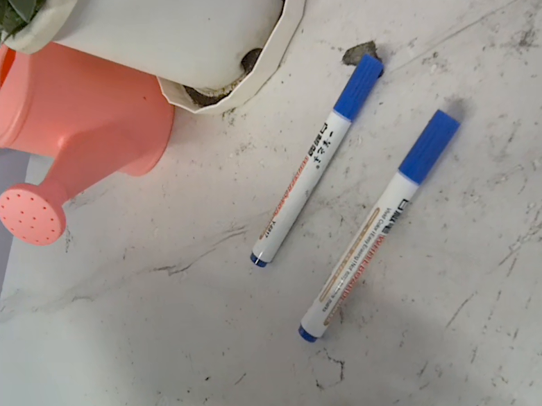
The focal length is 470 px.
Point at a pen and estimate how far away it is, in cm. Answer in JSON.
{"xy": [368, 72], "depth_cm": 25.9}
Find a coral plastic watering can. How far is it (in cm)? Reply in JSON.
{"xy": [80, 109], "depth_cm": 34.8}
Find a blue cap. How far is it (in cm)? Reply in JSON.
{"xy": [441, 127], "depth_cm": 22.5}
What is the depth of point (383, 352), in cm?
24.4
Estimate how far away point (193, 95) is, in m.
0.381
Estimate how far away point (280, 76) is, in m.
0.321
